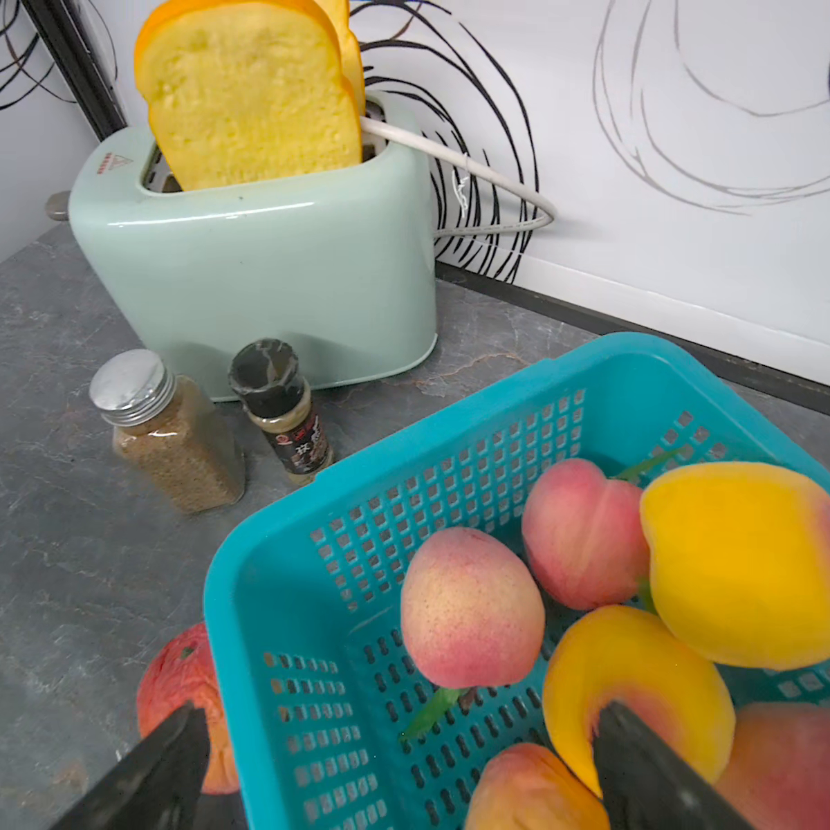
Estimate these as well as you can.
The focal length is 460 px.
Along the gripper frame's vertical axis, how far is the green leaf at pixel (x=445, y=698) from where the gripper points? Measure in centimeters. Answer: Shift 12.9 cm down.
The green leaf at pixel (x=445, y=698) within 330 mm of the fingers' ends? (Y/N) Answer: Y
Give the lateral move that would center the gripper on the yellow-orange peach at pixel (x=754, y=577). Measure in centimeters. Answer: 12.4 cm to the right or so.
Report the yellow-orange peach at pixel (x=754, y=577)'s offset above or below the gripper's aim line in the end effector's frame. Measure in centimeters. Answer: Go 3.4 cm down.
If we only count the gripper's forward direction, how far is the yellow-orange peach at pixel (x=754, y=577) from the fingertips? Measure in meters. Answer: Roughly 0.061 m.
